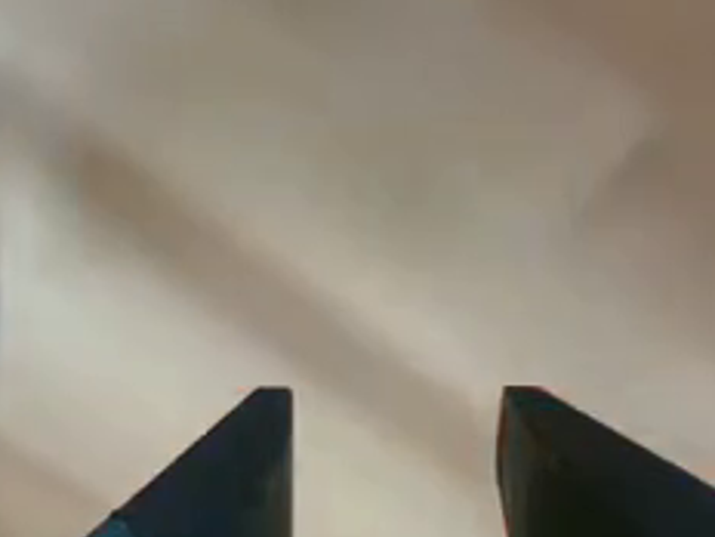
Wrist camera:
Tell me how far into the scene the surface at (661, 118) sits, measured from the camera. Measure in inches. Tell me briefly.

Seen from the camera, the surface at (661, 118) lies at a depth of 9.3in.

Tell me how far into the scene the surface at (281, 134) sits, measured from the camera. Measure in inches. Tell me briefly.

Seen from the camera, the surface at (281, 134) lies at a depth of 9.1in.

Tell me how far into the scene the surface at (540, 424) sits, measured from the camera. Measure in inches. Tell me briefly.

Seen from the camera, the surface at (540, 424) lies at a depth of 3.8in.

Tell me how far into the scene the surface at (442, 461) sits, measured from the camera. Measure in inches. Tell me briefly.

Seen from the camera, the surface at (442, 461) lies at a depth of 9.8in.

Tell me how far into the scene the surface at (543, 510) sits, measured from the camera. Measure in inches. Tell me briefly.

Seen from the camera, the surface at (543, 510) lies at a depth of 3.7in.

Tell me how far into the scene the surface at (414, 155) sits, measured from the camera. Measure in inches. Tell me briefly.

Seen from the camera, the surface at (414, 155) lies at a depth of 9.2in.

